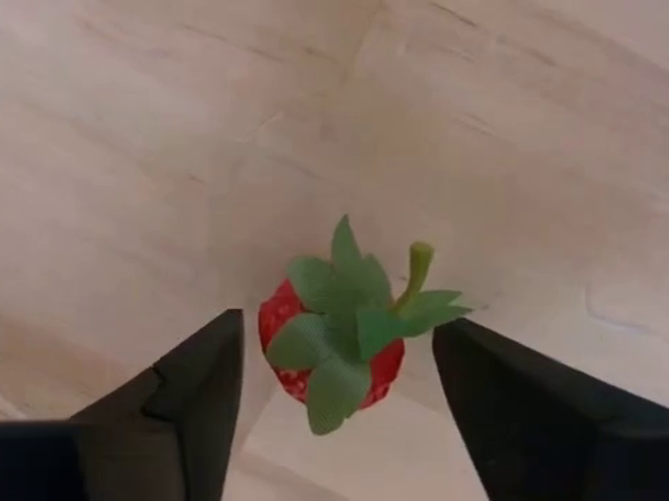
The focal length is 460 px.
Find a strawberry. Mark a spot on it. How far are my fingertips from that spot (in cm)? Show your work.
Where the fingertips would meet: at (335, 331), depth ~ 10.9 cm
Strawberry: at (335, 341), depth ~ 9.2 cm
Ahead = object depth - fingertip depth = 9.2 - 10.9 = -1.7 cm
Right of the fingertips ~ -0.2 cm
Down from the fingertips ~ -0.1 cm
Straight-line distance = sqrt(ahead**2 + right**2 + down**2) = sqrt((-1.7)**2 + (-0.2)**2 + (-0.1)**2) = 1.7 cm
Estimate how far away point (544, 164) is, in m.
0.098
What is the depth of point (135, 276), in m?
0.120
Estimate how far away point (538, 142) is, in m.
0.096
